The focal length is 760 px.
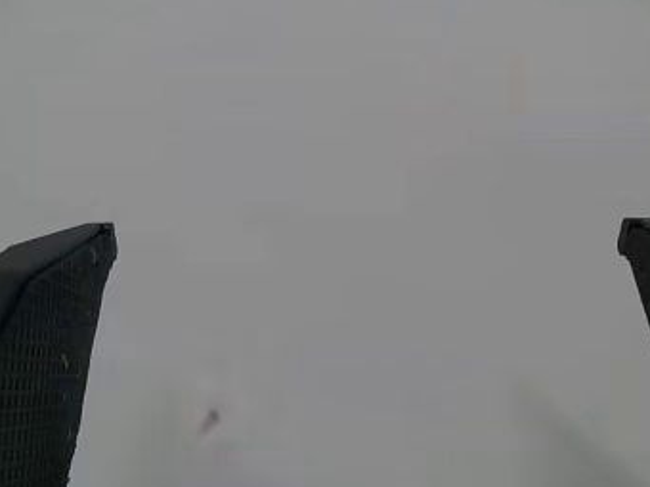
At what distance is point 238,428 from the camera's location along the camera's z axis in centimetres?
15.5

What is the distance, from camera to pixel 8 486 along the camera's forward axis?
0.068 m

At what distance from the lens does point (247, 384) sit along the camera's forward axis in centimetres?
16.4

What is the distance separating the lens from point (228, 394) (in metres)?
0.161

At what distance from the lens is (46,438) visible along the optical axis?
0.078 meters
